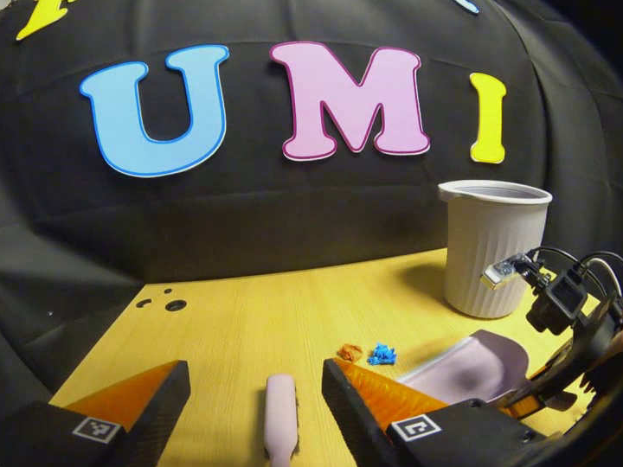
At which pixel can you see the orange scrap, and how far away, in meters? (350, 351), 0.39 m
Find the table. Give the pixel, then the depth in meters. (237, 321), 0.49 m
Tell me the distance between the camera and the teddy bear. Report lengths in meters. I can't see the teddy bear here.
